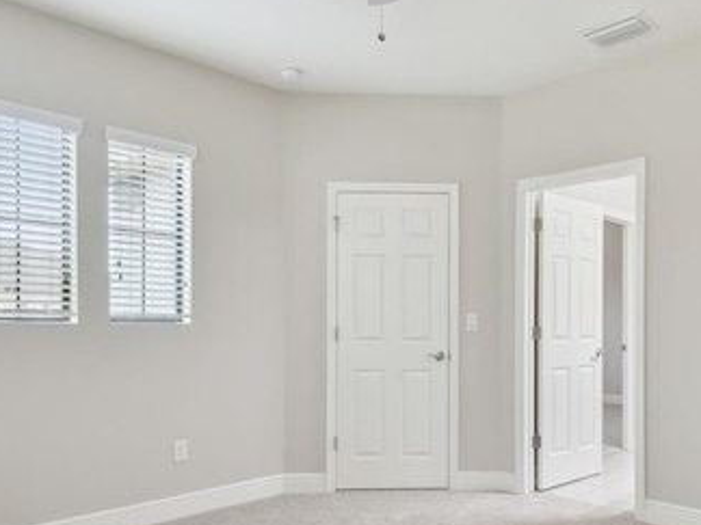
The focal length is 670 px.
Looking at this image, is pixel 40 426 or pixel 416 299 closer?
pixel 40 426

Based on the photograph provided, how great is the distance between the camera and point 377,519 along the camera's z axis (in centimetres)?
387

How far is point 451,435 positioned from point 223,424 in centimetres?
152

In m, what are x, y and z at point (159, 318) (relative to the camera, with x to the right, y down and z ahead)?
(-1.10, 0.35, 4.13)

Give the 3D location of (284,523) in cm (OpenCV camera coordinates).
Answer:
(-37, 152, 387)

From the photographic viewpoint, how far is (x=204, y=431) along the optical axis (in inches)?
168

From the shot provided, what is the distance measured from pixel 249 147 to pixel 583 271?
8.24 feet

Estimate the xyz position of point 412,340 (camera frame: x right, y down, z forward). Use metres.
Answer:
(0.44, 0.55, 4.66)

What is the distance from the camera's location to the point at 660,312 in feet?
12.0

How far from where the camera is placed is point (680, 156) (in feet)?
12.0

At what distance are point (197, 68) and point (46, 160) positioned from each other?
1149 millimetres

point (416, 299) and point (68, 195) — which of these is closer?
point (68, 195)

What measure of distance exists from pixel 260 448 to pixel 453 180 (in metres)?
2.25

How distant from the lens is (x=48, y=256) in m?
3.73

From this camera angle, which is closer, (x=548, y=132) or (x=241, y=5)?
(x=241, y=5)

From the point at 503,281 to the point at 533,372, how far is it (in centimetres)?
66

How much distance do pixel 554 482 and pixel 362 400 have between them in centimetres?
147

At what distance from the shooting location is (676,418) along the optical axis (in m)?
3.52

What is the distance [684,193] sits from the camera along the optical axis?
11.8ft

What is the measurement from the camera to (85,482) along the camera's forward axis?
375cm

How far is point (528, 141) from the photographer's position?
14.8 ft
